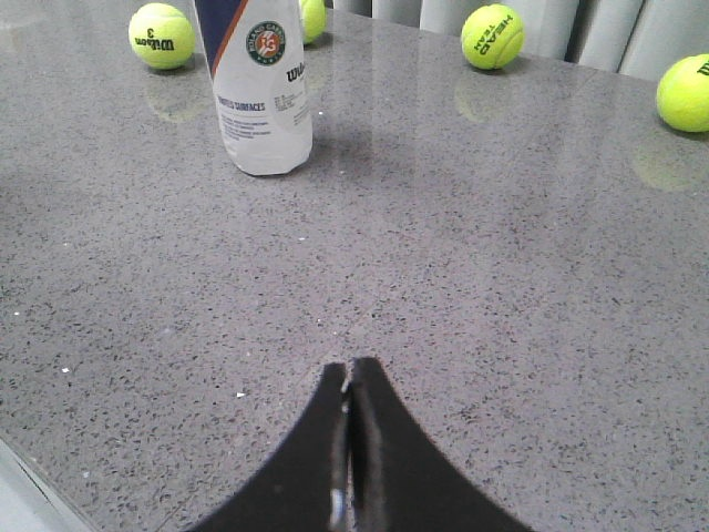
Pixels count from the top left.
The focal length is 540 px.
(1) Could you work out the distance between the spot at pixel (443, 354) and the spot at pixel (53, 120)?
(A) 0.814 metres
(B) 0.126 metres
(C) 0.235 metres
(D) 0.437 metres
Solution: (D)
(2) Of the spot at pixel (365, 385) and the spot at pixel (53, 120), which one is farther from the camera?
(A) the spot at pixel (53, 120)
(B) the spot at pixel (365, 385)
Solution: (A)
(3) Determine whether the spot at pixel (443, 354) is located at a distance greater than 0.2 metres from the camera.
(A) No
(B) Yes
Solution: (B)
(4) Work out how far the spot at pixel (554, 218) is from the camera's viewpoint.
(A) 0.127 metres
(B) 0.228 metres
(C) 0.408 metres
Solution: (C)
